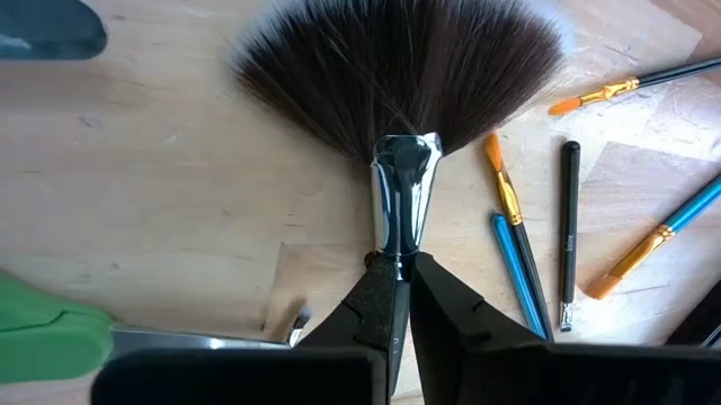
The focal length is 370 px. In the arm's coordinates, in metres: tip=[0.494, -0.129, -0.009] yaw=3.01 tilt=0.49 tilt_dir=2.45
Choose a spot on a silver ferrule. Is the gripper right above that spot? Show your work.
Silver ferrule: at (402, 197)
Spot straight below the gripper: (384, 252)
Offset right in the image ≈ 0.001 m
Offset up in the image ≈ 0.025 m
Image right, in the arm's axes = (cos(yaw), sin(yaw)) = (cos(3.01), sin(3.01)) = (-0.991, 0.131)
Image up, in the arm's axes = (-sin(yaw), cos(yaw)) = (-0.131, -0.991)
Move = offset right · image right + offset up · image up = 0.001 · (-0.991, 0.131) + 0.025 · (-0.131, -0.991) = (-0.004, -0.025) m
Goal = tip + move = (0.494, -0.129) + (-0.004, -0.025) = (0.490, -0.154) m
Length of the move = √((-0.004)² + (-0.025)²) = 0.025 m
Lined up (within 0.02 m)? 0.025 ≥ 0.02, so no
